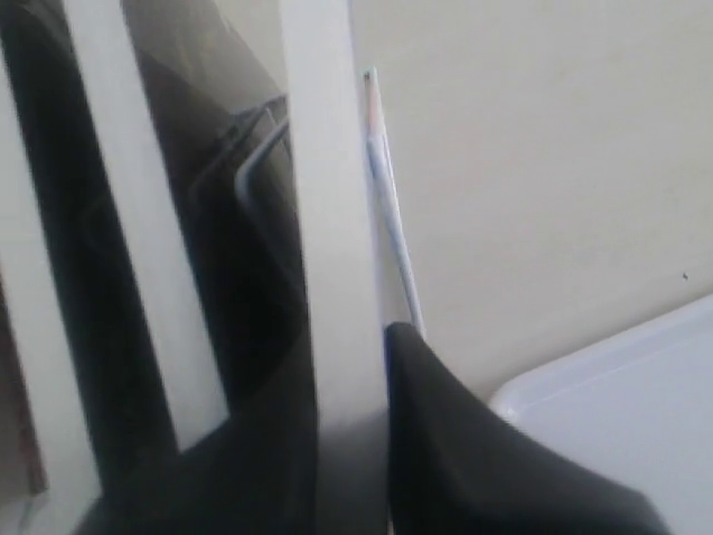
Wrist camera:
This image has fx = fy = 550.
**For the surface at (x=402, y=382) and the surface at (x=409, y=298), whose distance to the camera is larger? Return JSON.**
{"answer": "surface at (x=409, y=298)"}

**Which is closer: the surface at (x=668, y=425), the surface at (x=395, y=331)? Return JSON.**
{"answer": "surface at (x=395, y=331)"}

**The surface at (x=668, y=425) to the surface at (x=409, y=298), how far in inches? Return JSON.**
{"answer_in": 5.6}

**closer one? the surface at (x=360, y=324) / the surface at (x=645, y=471)
Return JSON.**
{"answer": "surface at (x=360, y=324)"}

**distance from camera to the surface at (x=685, y=106) in inches? Return JSON.**
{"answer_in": 11.3}

**How far from the surface at (x=360, y=324) is the surface at (x=685, y=106) in inches? Return JSON.**
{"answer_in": 10.8}

**How far is the surface at (x=402, y=382) to the surface at (x=395, y=331) in inches? Return JSON.**
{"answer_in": 0.8}

